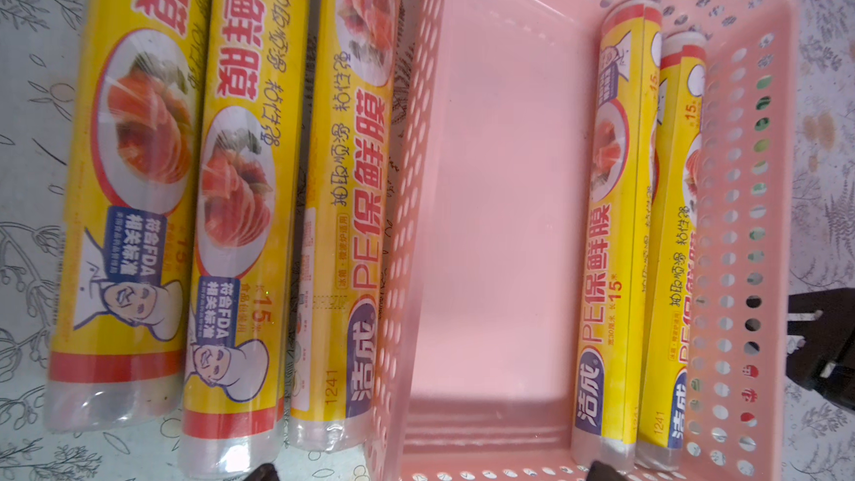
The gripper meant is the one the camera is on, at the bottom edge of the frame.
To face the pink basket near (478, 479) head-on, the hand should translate 21 millimeters to the right and 84 millimeters down.
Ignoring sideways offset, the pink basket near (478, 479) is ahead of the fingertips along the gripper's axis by 57 millimeters.
